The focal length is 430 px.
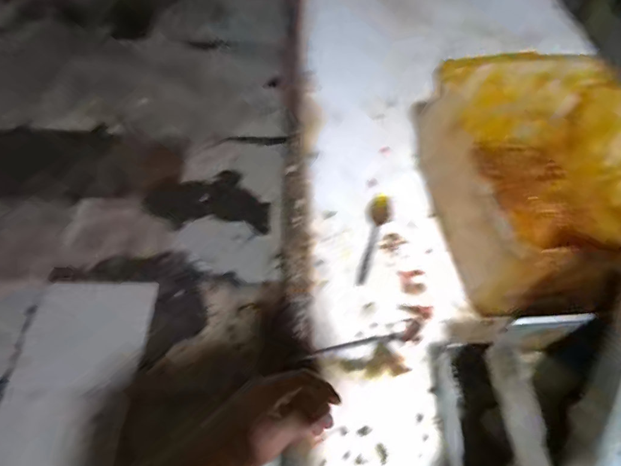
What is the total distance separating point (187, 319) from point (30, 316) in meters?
0.62

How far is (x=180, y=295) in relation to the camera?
1660 millimetres

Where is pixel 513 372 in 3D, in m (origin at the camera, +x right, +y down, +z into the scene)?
(0.175, 0.121, 0.363)

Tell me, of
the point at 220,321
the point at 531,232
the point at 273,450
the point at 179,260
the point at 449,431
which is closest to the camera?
the point at 273,450

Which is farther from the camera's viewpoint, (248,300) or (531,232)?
(248,300)

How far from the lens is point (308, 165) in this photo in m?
0.79

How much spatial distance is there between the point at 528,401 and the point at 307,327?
32.6 centimetres

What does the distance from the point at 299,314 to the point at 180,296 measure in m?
1.14

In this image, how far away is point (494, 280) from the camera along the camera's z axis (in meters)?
0.55

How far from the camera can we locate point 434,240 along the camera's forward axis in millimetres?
697

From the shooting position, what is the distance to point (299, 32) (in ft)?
4.21

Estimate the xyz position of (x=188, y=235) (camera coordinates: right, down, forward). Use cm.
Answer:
(-54.1, 1.0, 195.4)

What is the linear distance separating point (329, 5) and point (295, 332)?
104.6cm

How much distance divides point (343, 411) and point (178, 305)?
123.9cm

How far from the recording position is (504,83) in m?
0.69

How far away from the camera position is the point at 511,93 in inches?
27.88

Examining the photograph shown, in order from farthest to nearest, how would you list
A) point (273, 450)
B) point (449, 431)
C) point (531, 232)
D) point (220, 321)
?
point (220, 321) > point (531, 232) > point (449, 431) > point (273, 450)

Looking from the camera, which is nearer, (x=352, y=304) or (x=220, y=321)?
(x=352, y=304)

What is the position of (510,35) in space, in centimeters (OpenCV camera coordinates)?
(66.0, -65.2, 138.7)

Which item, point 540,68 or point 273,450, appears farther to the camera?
point 540,68

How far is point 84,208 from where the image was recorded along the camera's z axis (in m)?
2.00

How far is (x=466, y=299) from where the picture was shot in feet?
2.05

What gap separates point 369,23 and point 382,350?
45.57 inches
